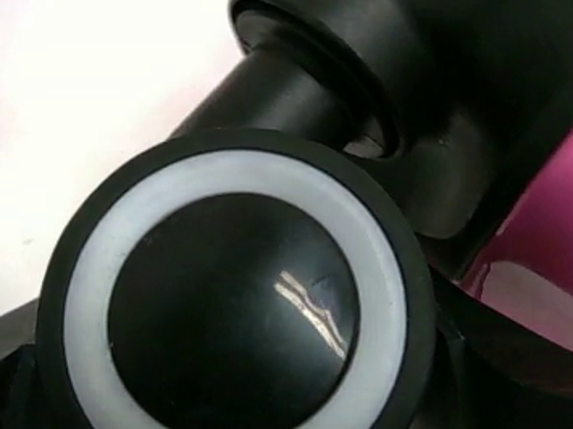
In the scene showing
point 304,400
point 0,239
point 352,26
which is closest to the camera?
point 304,400

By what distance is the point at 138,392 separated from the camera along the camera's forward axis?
0.082 metres

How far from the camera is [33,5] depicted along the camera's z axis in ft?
1.283

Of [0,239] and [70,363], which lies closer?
[70,363]

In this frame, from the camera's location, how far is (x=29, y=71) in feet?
1.231

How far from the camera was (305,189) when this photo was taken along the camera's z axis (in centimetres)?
8.9

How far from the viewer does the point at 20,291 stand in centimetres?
33.2

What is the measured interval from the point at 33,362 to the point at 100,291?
0.043 ft

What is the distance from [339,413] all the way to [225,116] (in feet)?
0.199

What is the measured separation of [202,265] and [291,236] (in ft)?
0.041

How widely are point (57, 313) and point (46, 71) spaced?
325mm

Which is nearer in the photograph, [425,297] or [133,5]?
[425,297]

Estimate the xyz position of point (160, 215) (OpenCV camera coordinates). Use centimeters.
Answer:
(-1.7, 0.0, 8.8)

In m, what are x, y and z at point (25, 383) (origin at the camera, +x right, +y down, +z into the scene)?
(-0.033, 0.021, 0.082)

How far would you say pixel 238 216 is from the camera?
88mm

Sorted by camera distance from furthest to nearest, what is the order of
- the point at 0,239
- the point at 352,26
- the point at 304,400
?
the point at 0,239
the point at 352,26
the point at 304,400

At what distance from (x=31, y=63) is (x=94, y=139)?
0.233 ft

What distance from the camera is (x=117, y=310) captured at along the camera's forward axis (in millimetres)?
85

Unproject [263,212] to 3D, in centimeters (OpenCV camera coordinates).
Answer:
(-0.3, 0.0, 8.8)

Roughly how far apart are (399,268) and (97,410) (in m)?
0.043

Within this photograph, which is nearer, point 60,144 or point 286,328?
point 286,328

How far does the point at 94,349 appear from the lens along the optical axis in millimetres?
84

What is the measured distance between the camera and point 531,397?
0.209 ft
